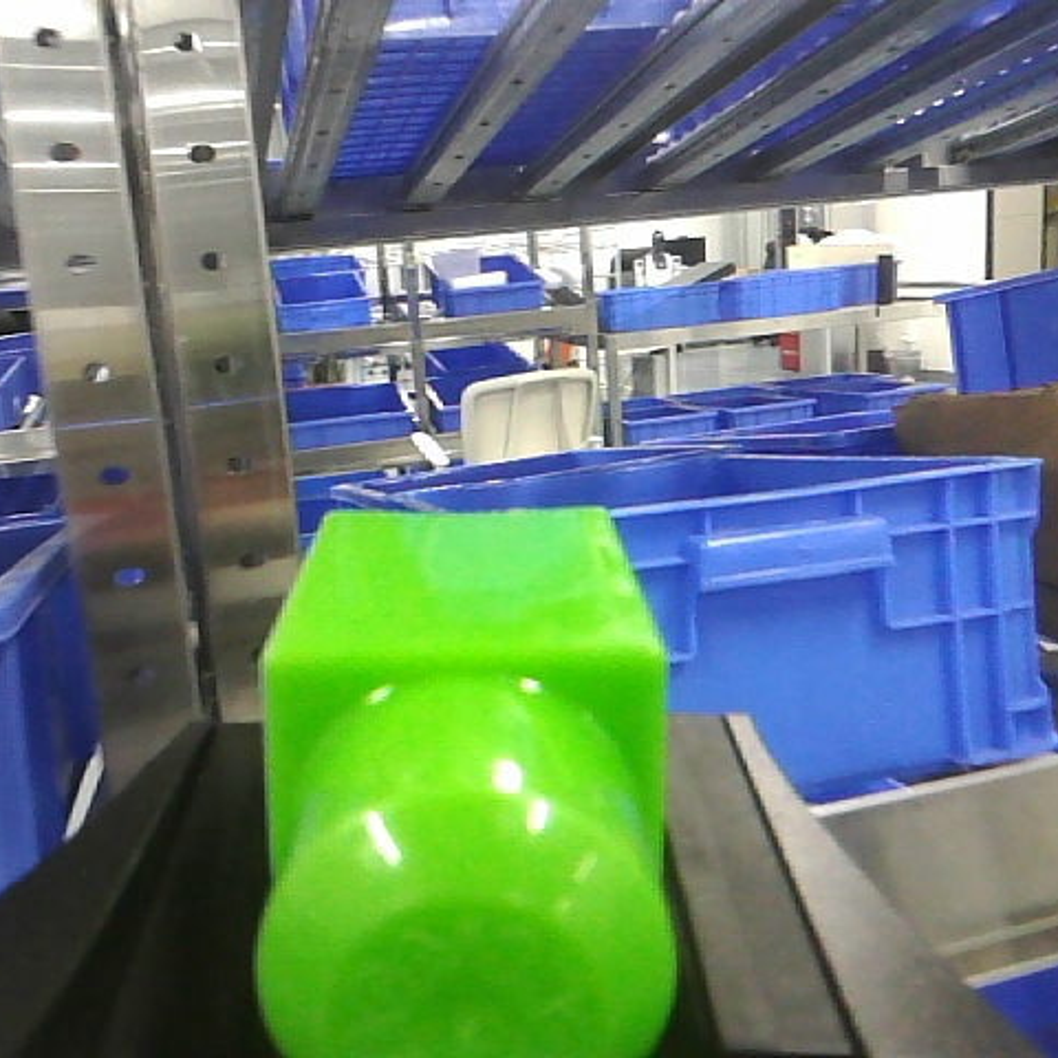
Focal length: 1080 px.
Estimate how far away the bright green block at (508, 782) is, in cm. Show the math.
True size: about 3.1 cm
Edges: (265, 782), (664, 782)
Size in pixels = 664 - 265 = 399 px
Distance from the camera = focal length * true size / size in pixels = 1080 * 3.1 / 399 = 8.4 cm
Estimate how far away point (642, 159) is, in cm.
122.0
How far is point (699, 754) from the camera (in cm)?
10.3
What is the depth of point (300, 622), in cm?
9.1
